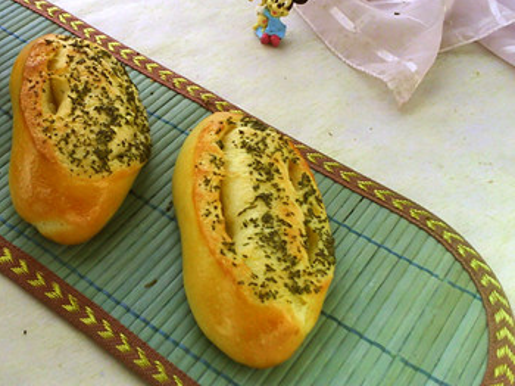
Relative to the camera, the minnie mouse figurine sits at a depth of 51.9 cm.
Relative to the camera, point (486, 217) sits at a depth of 47.0 cm.
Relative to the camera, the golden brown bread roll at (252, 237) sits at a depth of 40.3 cm.
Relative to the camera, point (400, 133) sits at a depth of 50.1 cm.
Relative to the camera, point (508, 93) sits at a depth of 52.4 cm.
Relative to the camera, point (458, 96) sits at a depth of 52.1 cm.
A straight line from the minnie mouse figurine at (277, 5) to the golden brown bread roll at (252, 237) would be 16.1 cm long.
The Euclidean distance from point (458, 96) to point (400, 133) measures 4.5 cm.
